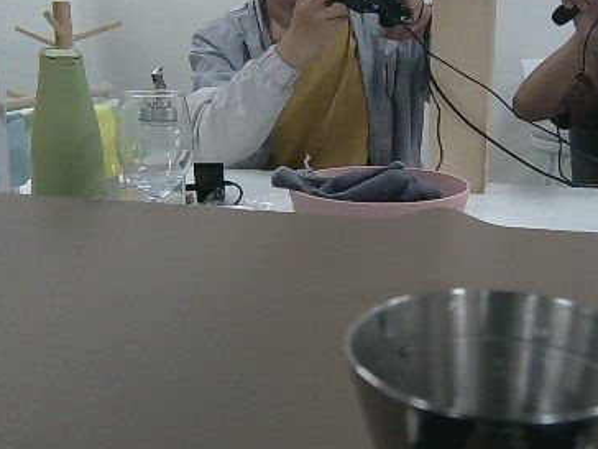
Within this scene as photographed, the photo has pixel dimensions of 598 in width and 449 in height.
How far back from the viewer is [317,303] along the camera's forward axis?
0.46 m

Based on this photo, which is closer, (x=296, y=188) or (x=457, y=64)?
(x=296, y=188)

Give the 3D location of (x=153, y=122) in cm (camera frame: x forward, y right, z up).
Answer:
(80.7, -14.8, 10.5)

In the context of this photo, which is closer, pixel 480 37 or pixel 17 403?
pixel 17 403

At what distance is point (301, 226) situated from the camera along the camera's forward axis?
62.6 centimetres

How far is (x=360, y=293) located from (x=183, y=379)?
140 mm

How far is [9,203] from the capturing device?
0.71 metres

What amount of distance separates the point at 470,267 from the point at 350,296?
3.84 inches

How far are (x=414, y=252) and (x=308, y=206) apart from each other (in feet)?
0.75

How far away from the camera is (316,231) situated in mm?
615

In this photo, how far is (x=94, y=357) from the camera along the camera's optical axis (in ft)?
1.28

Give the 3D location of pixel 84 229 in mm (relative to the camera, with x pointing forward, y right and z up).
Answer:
(624, -167, -4)

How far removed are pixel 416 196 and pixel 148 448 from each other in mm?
545

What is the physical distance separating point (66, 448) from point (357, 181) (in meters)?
0.55

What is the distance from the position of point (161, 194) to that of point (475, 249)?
37.7 centimetres

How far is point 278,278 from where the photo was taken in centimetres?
50.1

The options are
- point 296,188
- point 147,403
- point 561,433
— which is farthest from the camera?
point 296,188

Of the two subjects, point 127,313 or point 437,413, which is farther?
point 127,313

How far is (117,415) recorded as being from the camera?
0.34 meters

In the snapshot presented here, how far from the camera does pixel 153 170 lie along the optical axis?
80.9 cm

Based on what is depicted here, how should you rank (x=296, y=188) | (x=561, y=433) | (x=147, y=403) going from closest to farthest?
1. (x=561, y=433)
2. (x=147, y=403)
3. (x=296, y=188)

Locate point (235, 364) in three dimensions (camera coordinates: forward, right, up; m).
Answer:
(0.380, -0.030, -0.068)

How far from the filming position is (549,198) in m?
1.17
